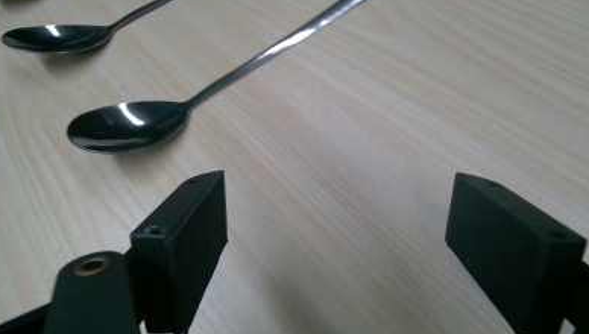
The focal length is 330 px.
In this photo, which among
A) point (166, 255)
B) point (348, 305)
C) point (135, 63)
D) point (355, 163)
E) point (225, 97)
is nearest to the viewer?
point (166, 255)

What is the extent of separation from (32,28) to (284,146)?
0.166 m

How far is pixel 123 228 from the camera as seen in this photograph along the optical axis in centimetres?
14.1

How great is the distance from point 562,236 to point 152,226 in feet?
0.264

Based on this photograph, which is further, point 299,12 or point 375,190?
point 299,12

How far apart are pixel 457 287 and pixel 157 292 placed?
9.9cm

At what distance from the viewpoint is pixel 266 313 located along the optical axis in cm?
11.8

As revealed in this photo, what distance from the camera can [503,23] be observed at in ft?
0.564

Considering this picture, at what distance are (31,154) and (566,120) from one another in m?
0.252

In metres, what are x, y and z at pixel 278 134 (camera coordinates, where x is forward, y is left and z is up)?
(0.154, 0.007, 0.015)

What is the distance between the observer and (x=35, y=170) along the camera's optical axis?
0.527 feet

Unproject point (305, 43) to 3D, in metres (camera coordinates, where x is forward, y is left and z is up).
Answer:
(0.181, -0.006, 0.068)

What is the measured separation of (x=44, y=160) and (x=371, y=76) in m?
0.165

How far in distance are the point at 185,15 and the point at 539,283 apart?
0.708 feet

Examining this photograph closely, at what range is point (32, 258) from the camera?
139 mm

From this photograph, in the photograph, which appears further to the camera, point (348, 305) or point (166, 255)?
point (348, 305)

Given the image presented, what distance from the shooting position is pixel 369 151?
0.145m

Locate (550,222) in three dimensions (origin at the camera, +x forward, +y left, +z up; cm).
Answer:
(6.6, -5.3, -1.1)

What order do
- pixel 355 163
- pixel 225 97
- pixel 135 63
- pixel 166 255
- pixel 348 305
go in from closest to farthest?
pixel 166 255 → pixel 348 305 → pixel 355 163 → pixel 225 97 → pixel 135 63

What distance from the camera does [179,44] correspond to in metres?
0.192

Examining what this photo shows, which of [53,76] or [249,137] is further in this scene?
[53,76]

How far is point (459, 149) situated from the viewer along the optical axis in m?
0.140

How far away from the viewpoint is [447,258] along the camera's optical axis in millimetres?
120
